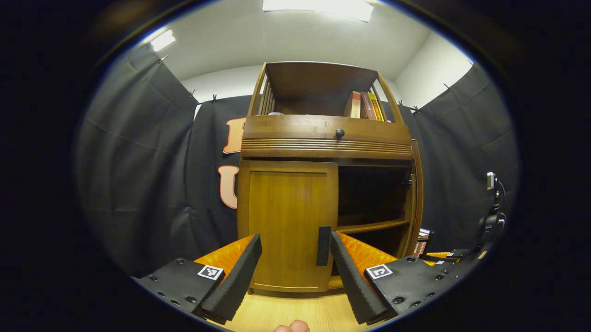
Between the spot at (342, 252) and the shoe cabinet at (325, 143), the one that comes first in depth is the spot at (342, 252).
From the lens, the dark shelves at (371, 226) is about 37.8 cm away.
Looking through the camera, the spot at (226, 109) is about 102.8 cm away.
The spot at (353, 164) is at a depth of 39.5 cm.
